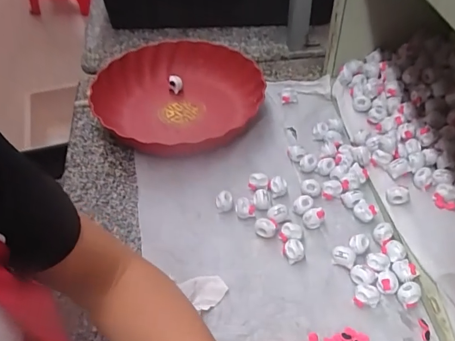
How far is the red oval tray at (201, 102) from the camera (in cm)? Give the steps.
Endpoints: (88, 97), (264, 97)
Actual size ≈ 26.6 cm
Size in pixels = 264 − 88 = 176 px
Focal length ≈ 410 px
Depth = focal length × actual size / size in pixels = 410 × 26.6 / 176 = 62.0 cm
